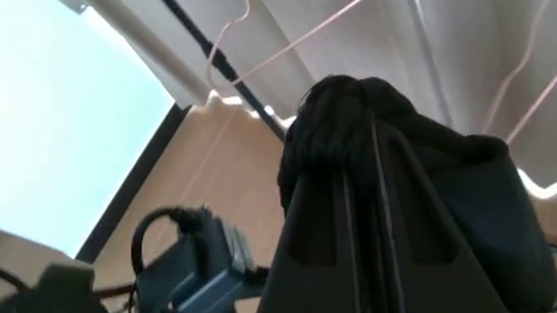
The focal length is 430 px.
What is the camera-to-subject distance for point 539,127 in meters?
0.980

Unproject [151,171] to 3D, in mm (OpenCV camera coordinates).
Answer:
(-585, 67, 2086)

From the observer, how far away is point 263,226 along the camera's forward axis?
1.659m

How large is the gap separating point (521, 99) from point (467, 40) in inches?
8.39

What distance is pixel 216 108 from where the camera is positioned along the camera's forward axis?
2.114 m

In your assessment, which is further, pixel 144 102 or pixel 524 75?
pixel 144 102

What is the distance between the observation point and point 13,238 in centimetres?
207.5

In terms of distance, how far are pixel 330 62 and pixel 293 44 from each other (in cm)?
11.3

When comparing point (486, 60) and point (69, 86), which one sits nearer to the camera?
point (486, 60)

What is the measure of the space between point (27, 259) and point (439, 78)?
1.895 metres

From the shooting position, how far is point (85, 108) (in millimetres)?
1859

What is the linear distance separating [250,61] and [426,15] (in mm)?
735

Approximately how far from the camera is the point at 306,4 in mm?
1002

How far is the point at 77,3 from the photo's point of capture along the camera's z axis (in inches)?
65.80

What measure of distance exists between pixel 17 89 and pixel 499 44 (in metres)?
1.650

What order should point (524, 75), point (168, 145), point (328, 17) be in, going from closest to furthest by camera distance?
point (524, 75) → point (328, 17) → point (168, 145)

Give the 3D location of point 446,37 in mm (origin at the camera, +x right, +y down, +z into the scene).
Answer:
(336, -238, 824)

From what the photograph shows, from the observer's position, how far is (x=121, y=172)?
2.022 meters

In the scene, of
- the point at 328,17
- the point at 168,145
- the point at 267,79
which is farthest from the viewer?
the point at 168,145

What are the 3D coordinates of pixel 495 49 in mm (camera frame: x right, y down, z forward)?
(449, -222, 842)

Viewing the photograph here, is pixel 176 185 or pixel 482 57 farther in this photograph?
pixel 176 185

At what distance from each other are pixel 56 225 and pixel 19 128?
45.1 cm

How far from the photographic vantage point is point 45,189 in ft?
6.152
